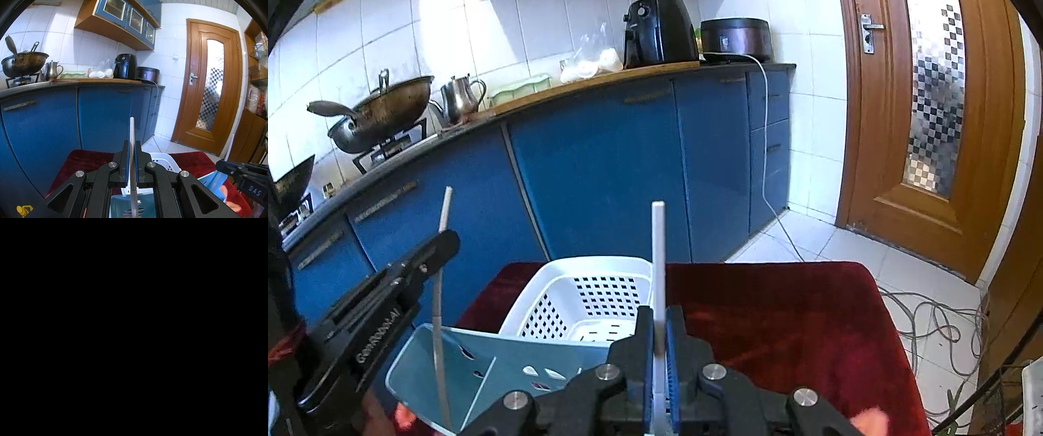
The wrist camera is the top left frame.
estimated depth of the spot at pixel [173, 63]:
132 cm
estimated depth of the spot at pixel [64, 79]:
47 cm
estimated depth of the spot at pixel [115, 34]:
94 cm
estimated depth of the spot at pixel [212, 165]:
30 cm
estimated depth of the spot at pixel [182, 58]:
124 cm
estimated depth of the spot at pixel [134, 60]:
104 cm
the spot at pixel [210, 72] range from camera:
108 cm
